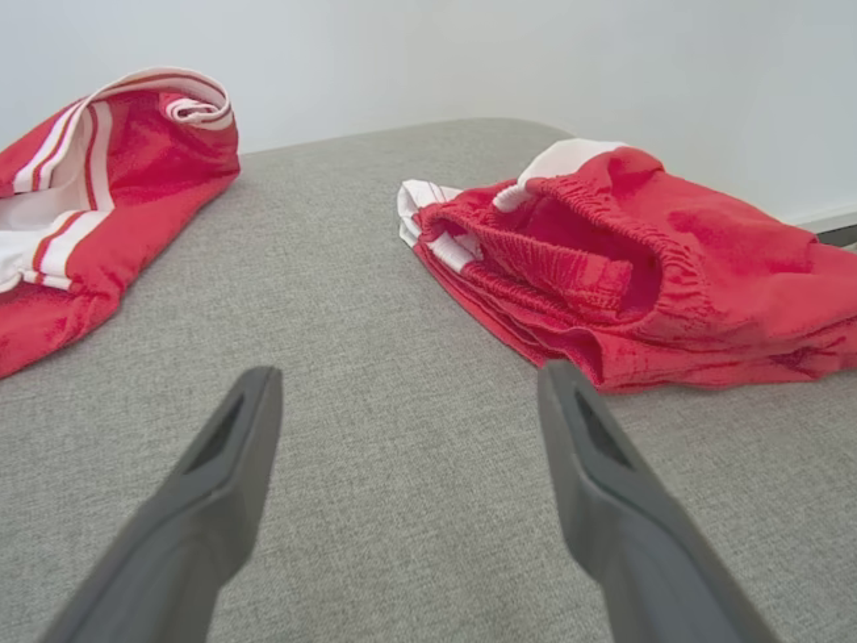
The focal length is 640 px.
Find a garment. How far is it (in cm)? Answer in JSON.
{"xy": [622, 272], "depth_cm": 22.7}
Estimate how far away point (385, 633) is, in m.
0.172
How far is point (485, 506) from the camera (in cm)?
20.0
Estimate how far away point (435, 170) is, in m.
0.402
